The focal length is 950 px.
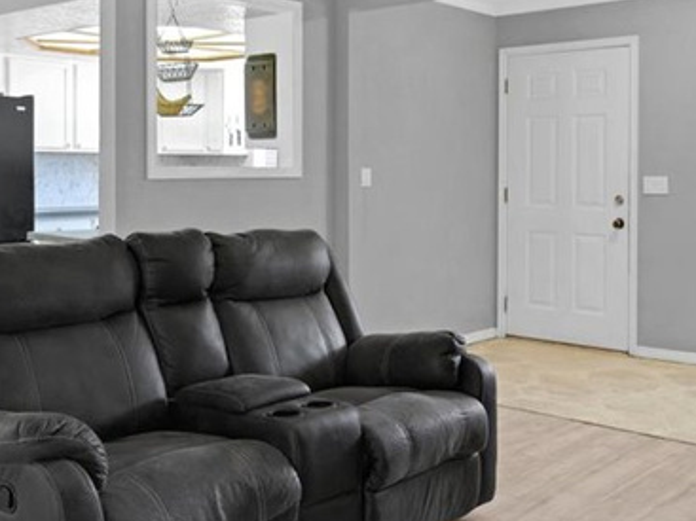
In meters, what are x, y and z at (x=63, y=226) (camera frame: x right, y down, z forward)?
(-2.35, -0.30, 7.78)

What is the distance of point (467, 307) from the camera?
21.1 feet

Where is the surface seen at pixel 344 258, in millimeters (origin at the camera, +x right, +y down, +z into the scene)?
(-23, -24, 5127)

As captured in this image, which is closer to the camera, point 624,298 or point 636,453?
point 636,453

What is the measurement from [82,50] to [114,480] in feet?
17.4

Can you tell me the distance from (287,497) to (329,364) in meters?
0.99

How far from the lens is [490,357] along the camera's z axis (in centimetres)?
605

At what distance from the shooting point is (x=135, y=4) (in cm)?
397

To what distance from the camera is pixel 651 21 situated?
19.3 ft

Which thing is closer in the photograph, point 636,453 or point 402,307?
point 636,453

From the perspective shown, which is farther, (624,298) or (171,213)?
(624,298)

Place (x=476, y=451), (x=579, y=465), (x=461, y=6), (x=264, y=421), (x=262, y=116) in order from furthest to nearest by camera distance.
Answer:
(x=461, y=6) > (x=262, y=116) > (x=579, y=465) > (x=476, y=451) > (x=264, y=421)

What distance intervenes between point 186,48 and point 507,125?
256 centimetres

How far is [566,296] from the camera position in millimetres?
6430

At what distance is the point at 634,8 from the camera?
5930 mm

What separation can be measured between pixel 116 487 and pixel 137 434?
0.59 m

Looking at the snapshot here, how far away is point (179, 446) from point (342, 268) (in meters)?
2.56

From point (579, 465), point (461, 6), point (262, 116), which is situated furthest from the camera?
point (461, 6)

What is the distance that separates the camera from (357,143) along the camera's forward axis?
522cm

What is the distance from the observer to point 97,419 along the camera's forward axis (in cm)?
278

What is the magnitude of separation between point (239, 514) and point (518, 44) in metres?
4.82

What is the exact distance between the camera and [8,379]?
2628 mm

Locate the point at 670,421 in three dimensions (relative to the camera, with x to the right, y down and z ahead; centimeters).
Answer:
(153, 75, 463)
